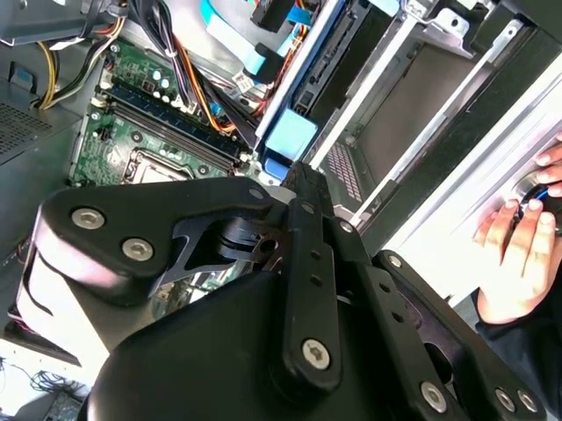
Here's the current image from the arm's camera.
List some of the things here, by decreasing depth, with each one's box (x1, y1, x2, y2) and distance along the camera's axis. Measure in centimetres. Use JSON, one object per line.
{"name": "green motherboard", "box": [71, 109, 227, 185], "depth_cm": 36.4}
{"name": "green motherboard", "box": [112, 41, 183, 108], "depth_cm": 32.3}

